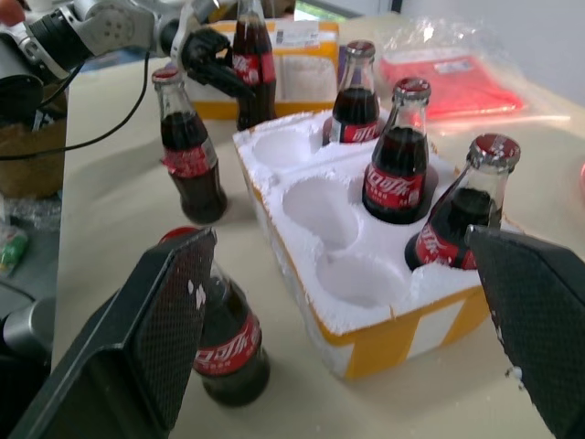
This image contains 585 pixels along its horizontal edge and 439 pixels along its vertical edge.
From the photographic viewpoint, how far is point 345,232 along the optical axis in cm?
31.9

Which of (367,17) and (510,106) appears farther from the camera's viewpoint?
(367,17)

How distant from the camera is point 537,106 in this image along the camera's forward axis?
1.854ft

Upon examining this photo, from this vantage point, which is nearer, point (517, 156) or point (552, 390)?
point (552, 390)

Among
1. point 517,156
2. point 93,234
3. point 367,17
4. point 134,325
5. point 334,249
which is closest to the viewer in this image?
point 134,325

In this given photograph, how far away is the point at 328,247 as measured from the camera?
0.300 meters

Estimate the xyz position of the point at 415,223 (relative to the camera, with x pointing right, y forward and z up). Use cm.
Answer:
(11.0, 31.2, -0.3)

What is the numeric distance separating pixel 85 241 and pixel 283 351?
11.15 inches

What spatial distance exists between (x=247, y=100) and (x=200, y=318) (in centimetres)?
42.9

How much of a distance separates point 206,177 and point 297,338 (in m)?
0.192

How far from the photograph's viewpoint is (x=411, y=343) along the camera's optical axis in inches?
10.79

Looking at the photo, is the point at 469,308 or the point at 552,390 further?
the point at 469,308

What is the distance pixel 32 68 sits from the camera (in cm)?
38.1

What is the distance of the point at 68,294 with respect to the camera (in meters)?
0.383

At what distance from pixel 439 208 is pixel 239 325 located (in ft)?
0.516

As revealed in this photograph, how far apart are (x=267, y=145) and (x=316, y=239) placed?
147 mm

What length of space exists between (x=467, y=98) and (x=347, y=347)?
1.602ft

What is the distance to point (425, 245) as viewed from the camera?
267 millimetres

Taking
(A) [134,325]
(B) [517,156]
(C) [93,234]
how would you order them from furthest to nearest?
1. (C) [93,234]
2. (B) [517,156]
3. (A) [134,325]

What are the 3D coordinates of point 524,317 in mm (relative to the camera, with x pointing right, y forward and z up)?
(51, 77, -21)

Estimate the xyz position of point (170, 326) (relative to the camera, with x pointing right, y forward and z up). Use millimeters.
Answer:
(-23, 69, -20)

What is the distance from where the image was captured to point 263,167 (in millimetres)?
350

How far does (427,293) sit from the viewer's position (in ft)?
0.797
